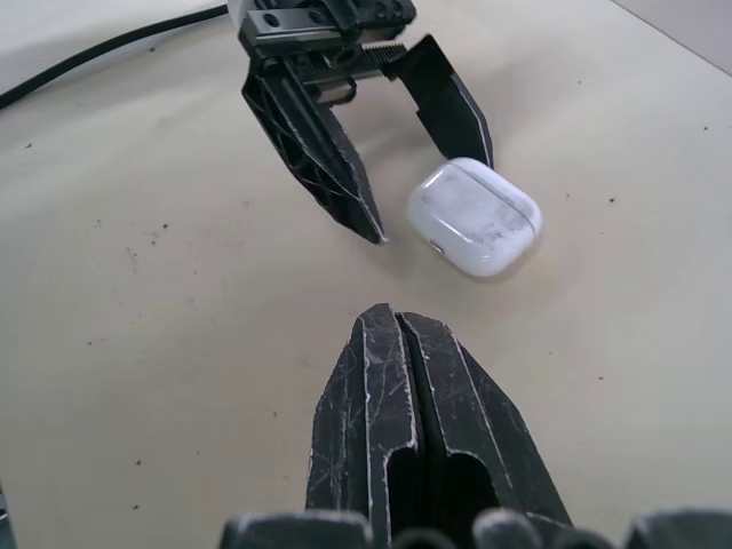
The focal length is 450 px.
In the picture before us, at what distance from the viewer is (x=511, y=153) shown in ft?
0.705

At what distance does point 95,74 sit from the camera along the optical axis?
250mm

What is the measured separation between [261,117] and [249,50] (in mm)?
25

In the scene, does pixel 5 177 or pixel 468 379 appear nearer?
pixel 468 379

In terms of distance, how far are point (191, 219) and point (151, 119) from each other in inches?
2.85

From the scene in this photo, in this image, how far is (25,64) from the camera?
0.833ft

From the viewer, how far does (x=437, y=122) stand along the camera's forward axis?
213 mm

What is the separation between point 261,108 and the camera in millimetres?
169

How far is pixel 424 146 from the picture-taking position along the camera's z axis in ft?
0.718

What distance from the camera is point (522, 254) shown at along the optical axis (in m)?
0.189

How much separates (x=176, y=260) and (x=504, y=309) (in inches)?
5.52

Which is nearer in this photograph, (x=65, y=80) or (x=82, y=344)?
(x=82, y=344)

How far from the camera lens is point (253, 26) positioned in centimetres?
14.9

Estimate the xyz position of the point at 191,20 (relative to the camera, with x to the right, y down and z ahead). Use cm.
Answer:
(-10.8, -15.6, 26.9)

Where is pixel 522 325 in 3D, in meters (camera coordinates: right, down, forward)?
(0.060, 0.019, 0.175)

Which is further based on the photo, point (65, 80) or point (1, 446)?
point (65, 80)

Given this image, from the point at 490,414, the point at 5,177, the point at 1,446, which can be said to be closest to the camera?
the point at 490,414

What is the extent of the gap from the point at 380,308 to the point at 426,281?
99 mm

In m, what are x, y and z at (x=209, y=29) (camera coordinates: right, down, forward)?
(-0.096, -0.149, 0.266)

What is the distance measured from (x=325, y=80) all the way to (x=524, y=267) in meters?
0.111

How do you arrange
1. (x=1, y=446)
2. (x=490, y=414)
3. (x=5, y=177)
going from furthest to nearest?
(x=5, y=177) → (x=1, y=446) → (x=490, y=414)

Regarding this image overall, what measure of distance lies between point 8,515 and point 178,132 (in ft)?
0.577

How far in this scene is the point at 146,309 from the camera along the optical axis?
0.183 m
